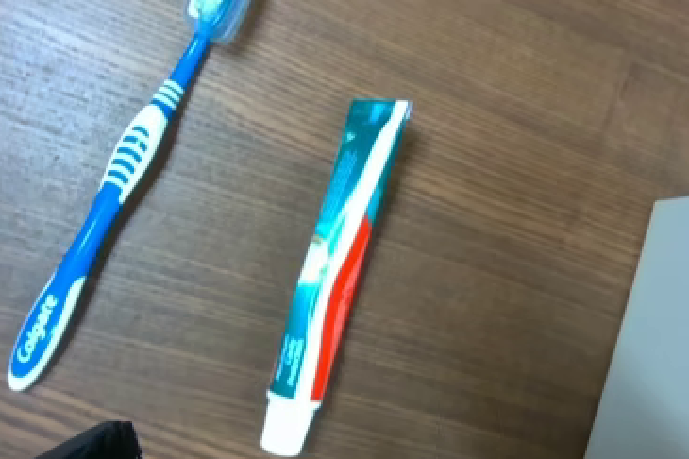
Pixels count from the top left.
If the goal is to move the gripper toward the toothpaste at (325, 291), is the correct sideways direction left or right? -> Left
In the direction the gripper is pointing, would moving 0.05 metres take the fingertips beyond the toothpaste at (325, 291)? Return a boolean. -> False
